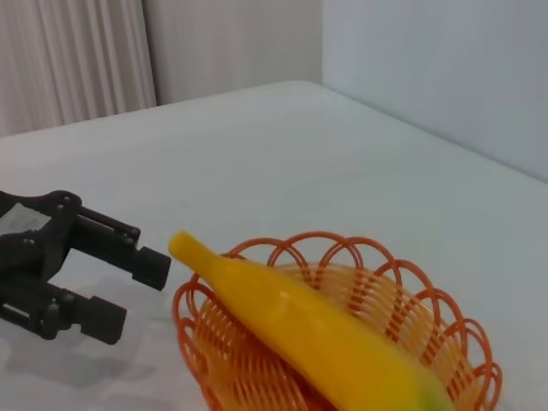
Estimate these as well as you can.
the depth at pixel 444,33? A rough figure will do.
About 66 centimeters.
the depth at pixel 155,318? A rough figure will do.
About 44 centimeters.
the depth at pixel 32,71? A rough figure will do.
About 187 centimeters.
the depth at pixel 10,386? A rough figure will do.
About 39 centimeters.
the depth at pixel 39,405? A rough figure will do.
About 38 centimeters.
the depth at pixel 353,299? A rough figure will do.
About 41 centimeters.
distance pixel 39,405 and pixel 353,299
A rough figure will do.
About 17 centimeters.
